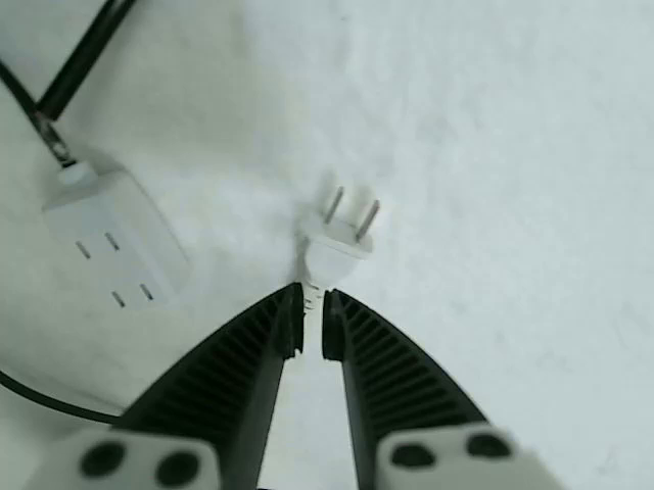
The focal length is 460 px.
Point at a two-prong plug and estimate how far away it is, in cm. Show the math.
Position in the image: (339, 245)
Edges: (316, 214), (360, 261)
Apparent size = √((360 - 316)² + (261 - 214)²) = 64 px
True size ≈ 2.4 cm
Depth = focal length × true size / apparent size = 460 × 2.4 / 64 = 17.2 cm
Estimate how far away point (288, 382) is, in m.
0.22
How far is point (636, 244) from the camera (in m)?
0.17
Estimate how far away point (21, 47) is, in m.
0.14
